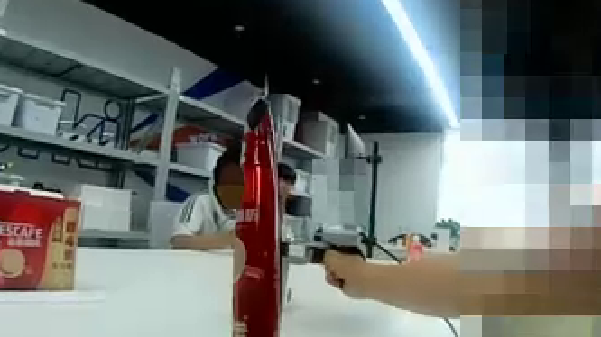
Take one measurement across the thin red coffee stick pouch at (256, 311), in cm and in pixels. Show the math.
Actual span ≈ 1.2 cm
Endpoints: (233, 311), (278, 311)
Apparent span = 278 - 233 = 45 px
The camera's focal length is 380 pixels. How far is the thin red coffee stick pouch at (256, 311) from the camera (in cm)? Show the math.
Depth = focal length · actual span / apparent span = 380 · 1.2 / 45 = 10.1 cm
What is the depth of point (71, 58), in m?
2.172
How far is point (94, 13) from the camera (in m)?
2.822
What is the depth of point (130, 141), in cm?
320.5
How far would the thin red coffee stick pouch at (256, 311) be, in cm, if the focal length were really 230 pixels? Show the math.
Depth = focal length · actual span / apparent span = 230 · 1.2 / 45 = 6.1 cm
